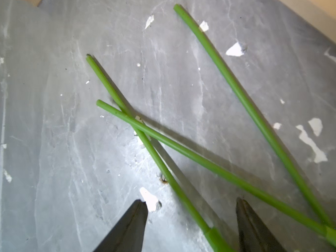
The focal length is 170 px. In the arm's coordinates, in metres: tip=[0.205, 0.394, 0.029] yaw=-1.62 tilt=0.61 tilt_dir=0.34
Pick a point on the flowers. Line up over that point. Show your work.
Flowers: pixel (200, 159)
Going straight down, the gripper lands at: (194, 195)
Gap right in the image ~ 0.006 m
Gap up in the image ~ 0.023 m
Image right, in the arm's axes = (cos(yaw), sin(yaw)) = (cos(-1.62), sin(-1.62)) = (-0.049, -0.999)
Image up, in the arm's axes = (-sin(yaw), cos(yaw)) = (0.999, -0.049)
Move = gap right * image right + gap up * image up = 0.006 * (-0.049, -0.999) + 0.023 * (0.999, -0.049) = (0.023, -0.007) m
New position = tip + move = (0.205, 0.394) + (0.023, -0.007) = (0.228, 0.387) m
Distance to move = sqrt(0.023**2 + (-0.007)**2) = 0.024 m
Lined up before the move (within 0.02 m)? 0.024 >= 0.02, so no
